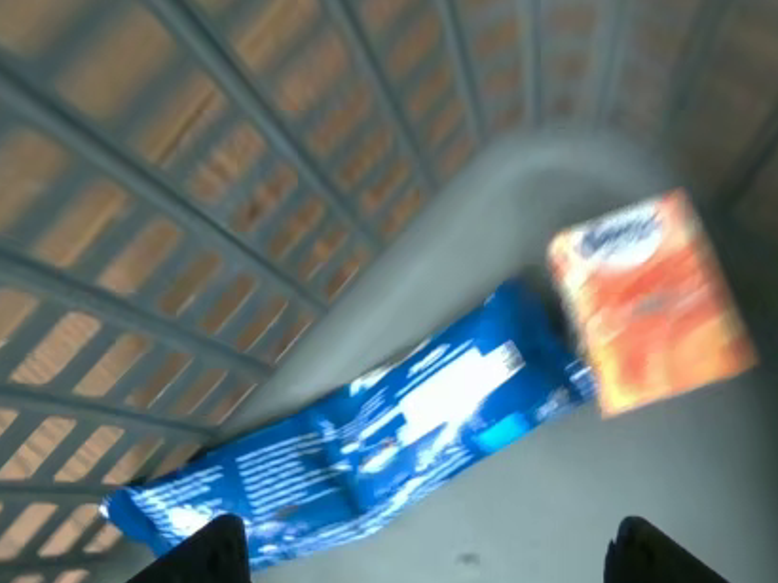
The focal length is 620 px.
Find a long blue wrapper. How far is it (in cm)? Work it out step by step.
Location: (365, 435)
Endpoints: (323, 399), (388, 521)
Size in the image = √((388 − 323)² + (521 − 399)²) = 138 px
Actual size ≈ 5.7 cm
Depth = focal length × actual size / size in the image = 620 × 5.7 / 138 = 25.6 cm
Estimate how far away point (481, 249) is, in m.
0.274
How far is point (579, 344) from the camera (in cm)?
24.4
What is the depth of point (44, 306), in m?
0.160
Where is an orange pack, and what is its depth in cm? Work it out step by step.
Location: (648, 302)
Endpoints: (614, 212), (682, 392)
Size in the image = √((682 − 614)² + (392 − 212)²) = 192 px
Actual size ≈ 7.3 cm
Depth = focal length × actual size / size in the image = 620 × 7.3 / 192 = 23.6 cm
